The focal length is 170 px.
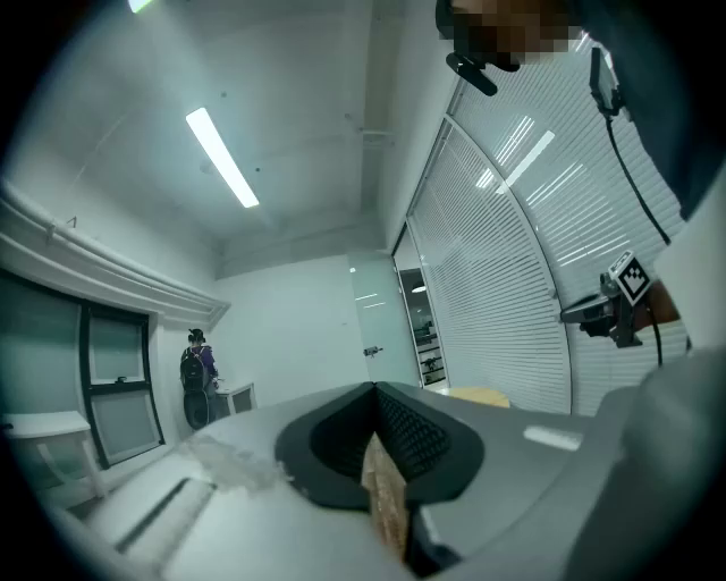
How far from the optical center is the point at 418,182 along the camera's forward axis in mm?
1241

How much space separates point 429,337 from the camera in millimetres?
2731

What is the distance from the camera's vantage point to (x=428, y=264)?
149.9 centimetres

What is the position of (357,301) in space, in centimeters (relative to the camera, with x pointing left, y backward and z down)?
(12.3, -226.7, 10.8)

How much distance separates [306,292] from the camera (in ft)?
7.96

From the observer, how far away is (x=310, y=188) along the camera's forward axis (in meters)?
2.18

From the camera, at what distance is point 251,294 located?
92.59 inches

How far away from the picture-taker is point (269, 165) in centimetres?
163.7

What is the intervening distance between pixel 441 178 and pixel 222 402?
3.46 metres

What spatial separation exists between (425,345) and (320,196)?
115.48 inches

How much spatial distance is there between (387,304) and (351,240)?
118.0cm

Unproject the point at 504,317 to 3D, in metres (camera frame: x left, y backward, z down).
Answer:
(-0.736, -0.770, 0.129)

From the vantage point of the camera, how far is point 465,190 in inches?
33.26

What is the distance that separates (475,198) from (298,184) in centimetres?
223.7

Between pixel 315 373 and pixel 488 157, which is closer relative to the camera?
pixel 488 157

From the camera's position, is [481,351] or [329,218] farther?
[329,218]
